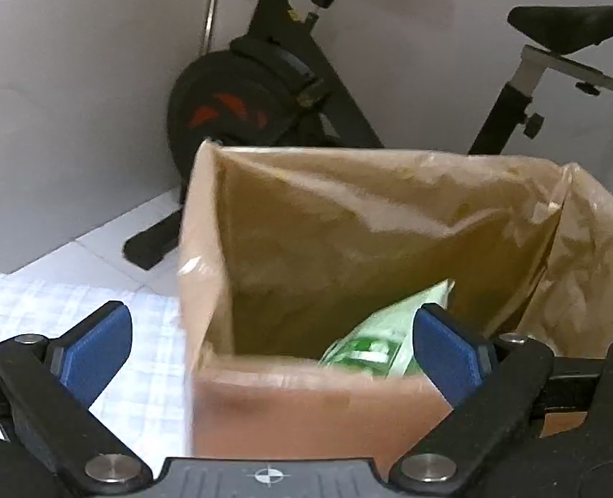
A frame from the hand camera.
When the spot at pixel (x=10, y=101) and the spot at pixel (x=50, y=242) are compared by camera distance, the farther is the spot at pixel (x=50, y=242).
The camera's distance to the spot at pixel (x=260, y=85) comes out to 113.8 cm.
Looking through the camera, the spot at pixel (x=70, y=64) is about 99.2 cm away.
Of the spot at pixel (x=19, y=361) and the spot at pixel (x=170, y=337), the camera is farther from the spot at pixel (x=170, y=337).
From the lens, the spot at pixel (x=71, y=290) is about 47.2 cm away.
Measured in 3D, the distance from the spot at pixel (x=50, y=242) to the spot at pixel (x=260, y=85) is 60.9 cm.
